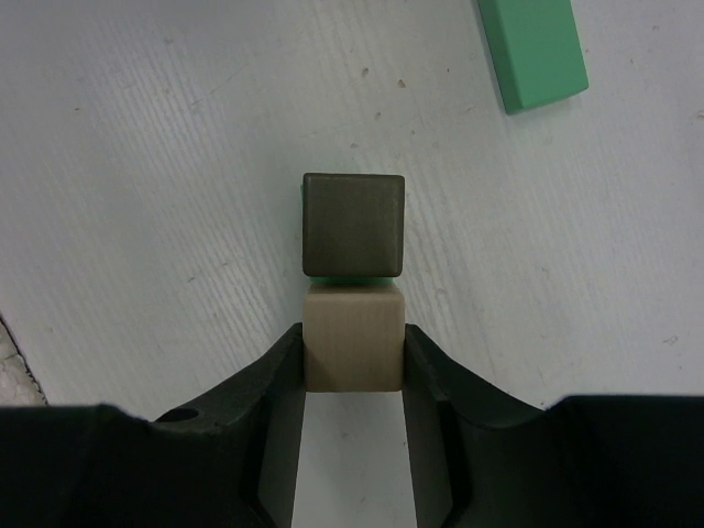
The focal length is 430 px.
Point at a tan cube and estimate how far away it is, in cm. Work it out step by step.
Location: (353, 323)
Endpoints: (353, 285), (353, 391)
Size in pixels = 391 - 285 = 106 px
Real size ≈ 3.2 cm
Depth = focal length * real size / size in pixels = 430 * 3.2 / 106 = 13.0 cm
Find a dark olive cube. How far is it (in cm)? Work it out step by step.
Location: (353, 211)
Endpoints: (353, 175), (353, 276)
Size in pixels = 276 - 175 = 101 px
Real size ≈ 2.8 cm
Depth = focal length * real size / size in pixels = 430 * 2.8 / 101 = 11.9 cm
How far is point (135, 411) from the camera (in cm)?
18.1
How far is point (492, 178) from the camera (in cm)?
18.3
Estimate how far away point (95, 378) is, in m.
0.178
